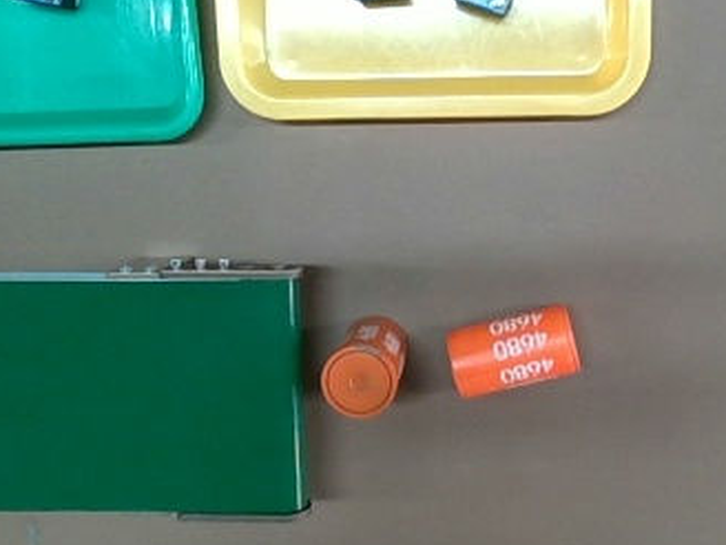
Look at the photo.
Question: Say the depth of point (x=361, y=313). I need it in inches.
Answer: 23.0 in

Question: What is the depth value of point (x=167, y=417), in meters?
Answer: 0.544 m

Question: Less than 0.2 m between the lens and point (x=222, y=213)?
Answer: no

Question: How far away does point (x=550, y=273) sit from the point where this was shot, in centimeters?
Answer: 56.0 cm

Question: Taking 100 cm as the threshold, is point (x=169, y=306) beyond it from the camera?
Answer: no

